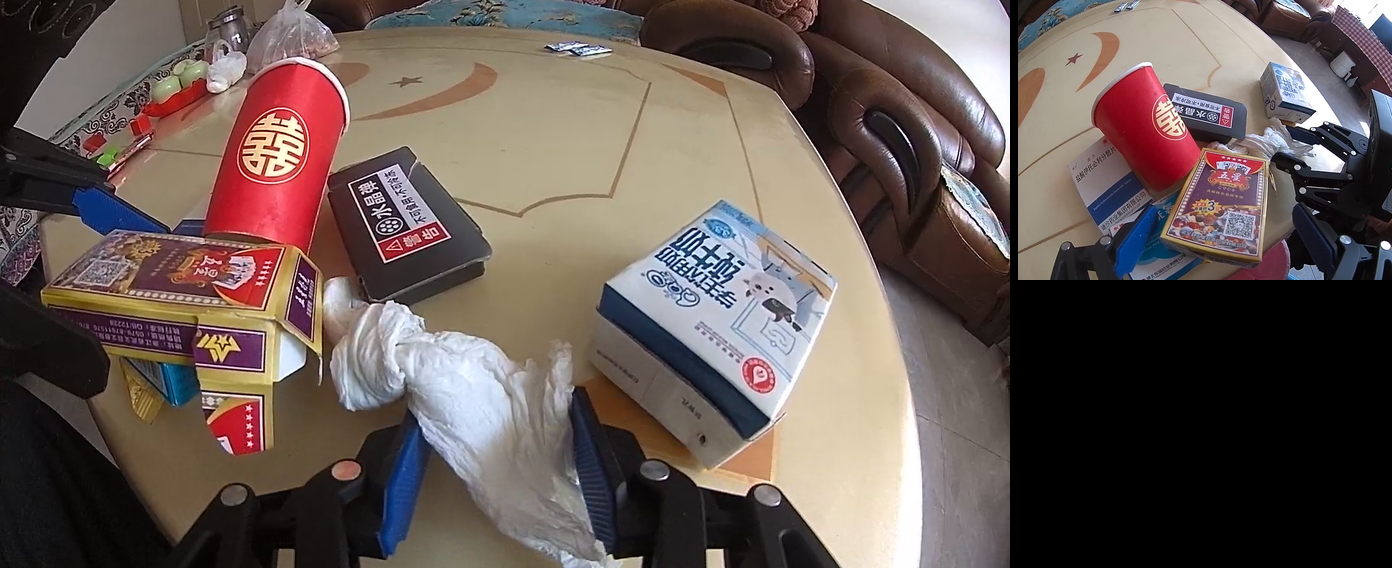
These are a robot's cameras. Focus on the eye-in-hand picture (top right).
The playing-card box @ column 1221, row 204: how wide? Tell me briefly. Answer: 5.9 cm wide.
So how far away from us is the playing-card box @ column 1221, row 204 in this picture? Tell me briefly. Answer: Its depth is about 10.5 cm.
